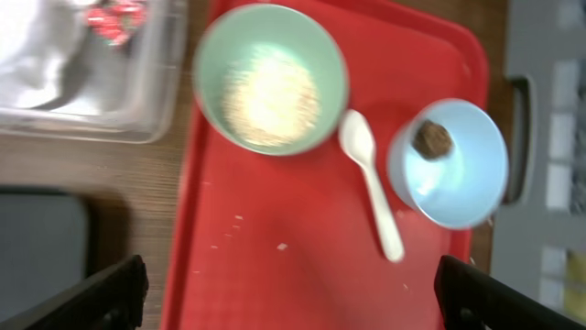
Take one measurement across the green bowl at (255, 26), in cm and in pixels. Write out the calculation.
True size ~ 12.3 cm
Edge pixels: (194, 79), (347, 79)
Size in pixels = 347 - 194 = 153 px
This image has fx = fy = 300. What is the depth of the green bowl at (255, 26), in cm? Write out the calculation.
Depth = focal length * true size / size in pixels = 300 * 12.3 / 153 = 24.1 cm
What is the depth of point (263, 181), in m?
0.28
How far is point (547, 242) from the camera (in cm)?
29.6
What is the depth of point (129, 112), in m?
0.25
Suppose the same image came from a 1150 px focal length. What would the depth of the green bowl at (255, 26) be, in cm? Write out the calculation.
Depth = focal length * true size / size in pixels = 1150 * 12.3 / 153 = 92.5 cm
